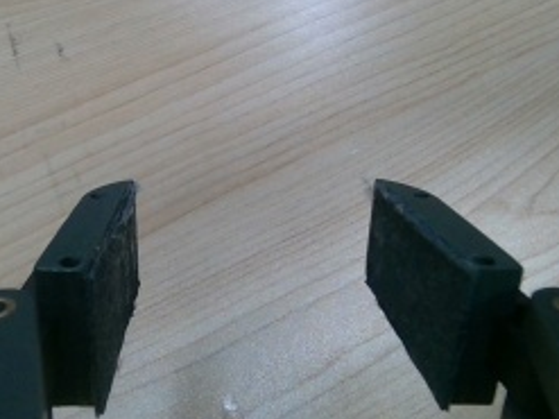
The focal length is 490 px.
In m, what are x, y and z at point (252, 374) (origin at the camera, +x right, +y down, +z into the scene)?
(-0.008, 0.047, 0.141)

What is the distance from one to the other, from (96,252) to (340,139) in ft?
0.428

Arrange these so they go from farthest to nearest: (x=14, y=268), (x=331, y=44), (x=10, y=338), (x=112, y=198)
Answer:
(x=331, y=44) > (x=14, y=268) > (x=112, y=198) > (x=10, y=338)

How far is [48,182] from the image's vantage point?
177 millimetres

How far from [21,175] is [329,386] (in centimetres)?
13.5

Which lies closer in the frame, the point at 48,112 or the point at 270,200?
the point at 270,200

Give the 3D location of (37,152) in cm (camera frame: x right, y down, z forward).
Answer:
(-9.7, -2.3, 18.5)

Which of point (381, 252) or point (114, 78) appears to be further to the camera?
point (114, 78)

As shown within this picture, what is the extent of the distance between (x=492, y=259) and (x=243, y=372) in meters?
0.085

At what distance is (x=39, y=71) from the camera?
21.3 centimetres

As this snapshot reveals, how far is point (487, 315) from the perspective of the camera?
0.253 ft

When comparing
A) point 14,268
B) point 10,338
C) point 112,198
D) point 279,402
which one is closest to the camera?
point 10,338

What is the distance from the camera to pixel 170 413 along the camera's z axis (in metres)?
0.135

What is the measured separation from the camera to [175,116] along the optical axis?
0.196 meters

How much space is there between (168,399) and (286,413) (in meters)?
0.033

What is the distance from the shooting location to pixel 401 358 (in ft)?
0.474

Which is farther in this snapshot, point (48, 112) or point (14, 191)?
point (48, 112)

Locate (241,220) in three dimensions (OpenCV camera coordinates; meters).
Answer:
(-0.014, 0.004, 0.169)

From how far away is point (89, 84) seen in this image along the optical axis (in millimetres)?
207

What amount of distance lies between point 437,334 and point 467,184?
10.5 cm

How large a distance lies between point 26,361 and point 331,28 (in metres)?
0.204

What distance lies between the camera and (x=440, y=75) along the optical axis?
207 millimetres

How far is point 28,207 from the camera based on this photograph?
6.75 inches
